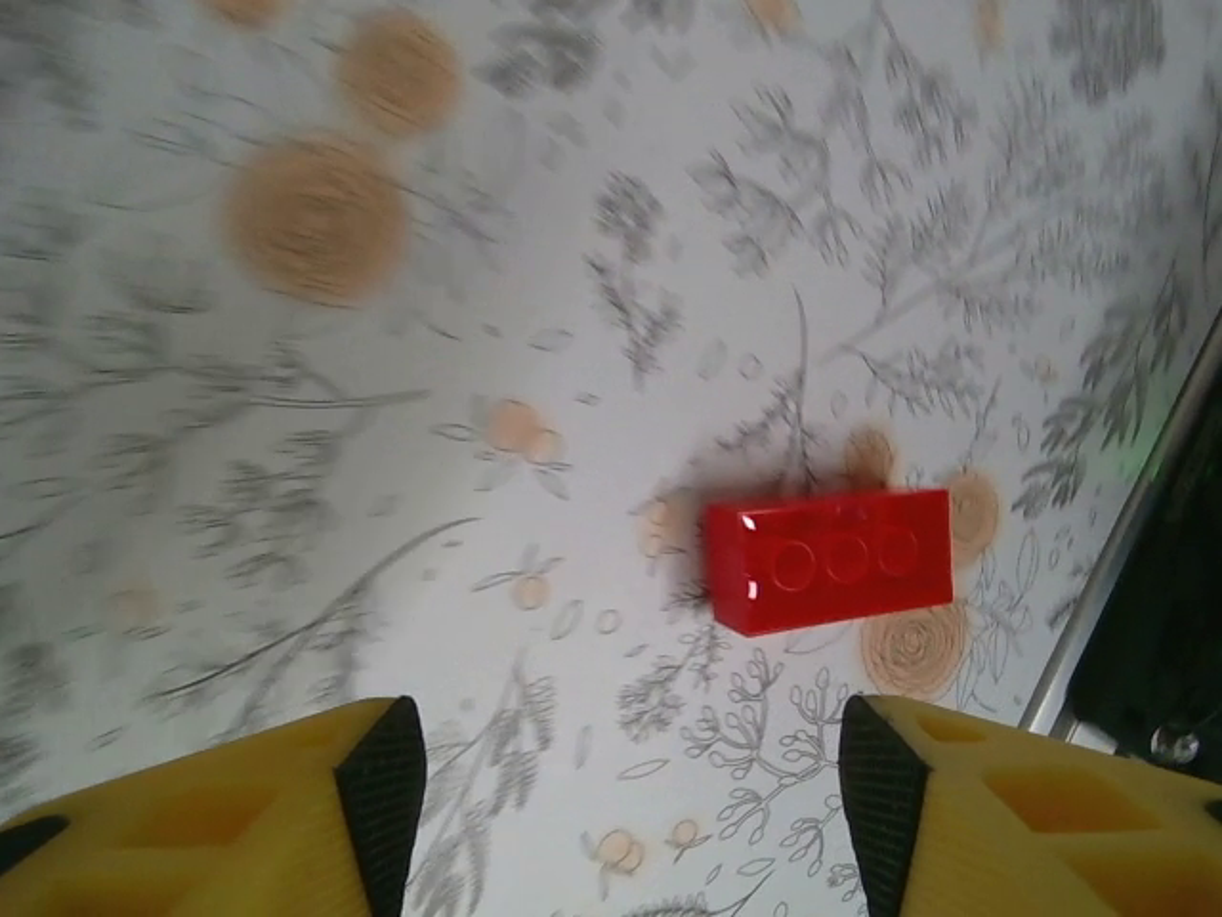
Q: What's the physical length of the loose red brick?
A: 6.8 cm.
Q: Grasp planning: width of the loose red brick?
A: 3.3 cm.
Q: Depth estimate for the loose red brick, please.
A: 19.0 cm.
